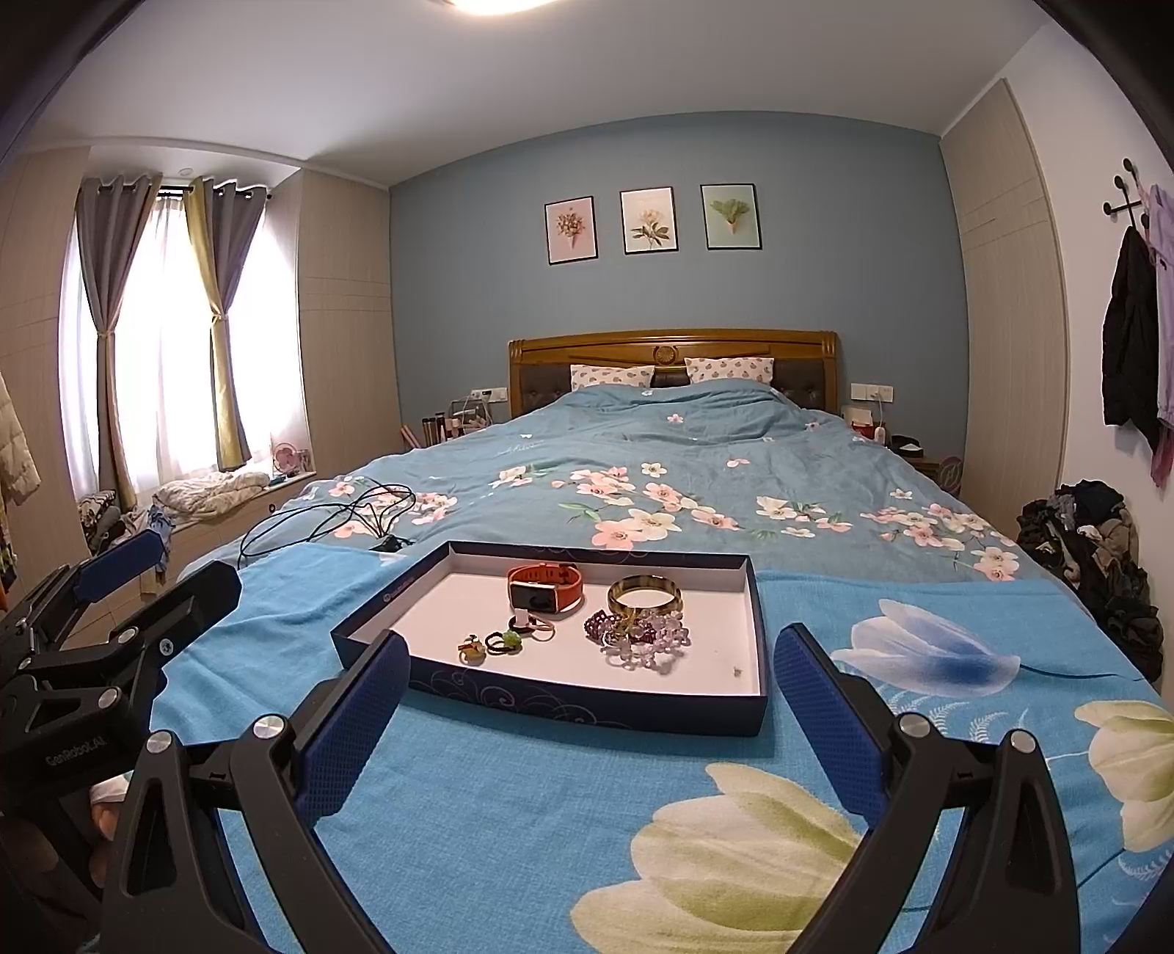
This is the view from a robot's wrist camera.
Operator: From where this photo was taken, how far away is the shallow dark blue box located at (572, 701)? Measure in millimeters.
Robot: 241mm.
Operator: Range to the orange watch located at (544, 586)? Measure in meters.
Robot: 0.362m.
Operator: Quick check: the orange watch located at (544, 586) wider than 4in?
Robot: No.
